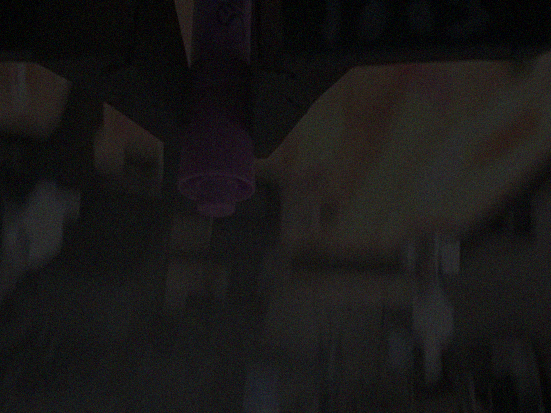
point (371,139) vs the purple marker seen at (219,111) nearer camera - the purple marker seen at (219,111)
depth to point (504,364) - 359.5cm
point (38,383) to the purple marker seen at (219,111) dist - 18.4cm
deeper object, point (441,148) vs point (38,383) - point (441,148)
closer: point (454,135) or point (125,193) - point (125,193)
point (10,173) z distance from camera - 18.6cm
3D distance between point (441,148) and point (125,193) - 38.1cm
